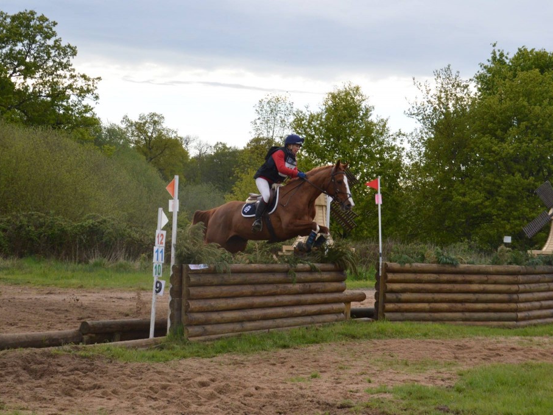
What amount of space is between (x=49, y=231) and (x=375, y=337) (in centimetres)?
1410

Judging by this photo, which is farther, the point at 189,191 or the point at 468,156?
the point at 189,191

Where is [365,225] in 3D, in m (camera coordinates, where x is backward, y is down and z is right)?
(-34.48, 0.93, 4.50)

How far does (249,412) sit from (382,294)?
19.8ft

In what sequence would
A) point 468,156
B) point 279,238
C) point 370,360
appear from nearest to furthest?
point 370,360
point 279,238
point 468,156

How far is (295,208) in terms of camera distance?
10.1m

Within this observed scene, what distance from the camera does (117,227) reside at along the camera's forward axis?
72.2 feet

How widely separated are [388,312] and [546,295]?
158 inches

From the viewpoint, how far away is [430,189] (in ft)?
115

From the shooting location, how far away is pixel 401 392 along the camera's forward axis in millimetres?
6234

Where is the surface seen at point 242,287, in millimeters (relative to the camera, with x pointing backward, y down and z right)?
(-9252, 1087, -460)

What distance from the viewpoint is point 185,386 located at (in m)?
6.38

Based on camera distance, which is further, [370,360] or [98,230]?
[98,230]

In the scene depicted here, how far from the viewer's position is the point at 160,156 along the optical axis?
58.5 metres

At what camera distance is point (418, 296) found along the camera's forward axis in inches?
453

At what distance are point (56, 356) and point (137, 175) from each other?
129ft

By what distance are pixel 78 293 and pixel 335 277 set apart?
249 inches

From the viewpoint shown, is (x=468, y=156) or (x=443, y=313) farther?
(x=468, y=156)

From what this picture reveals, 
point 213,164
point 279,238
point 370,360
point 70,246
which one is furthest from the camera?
point 213,164

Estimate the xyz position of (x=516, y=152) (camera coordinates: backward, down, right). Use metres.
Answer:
(-32.58, -2.63, 11.52)

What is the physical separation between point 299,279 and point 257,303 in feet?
3.33

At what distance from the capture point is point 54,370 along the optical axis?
6.66m

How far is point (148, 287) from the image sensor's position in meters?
16.4
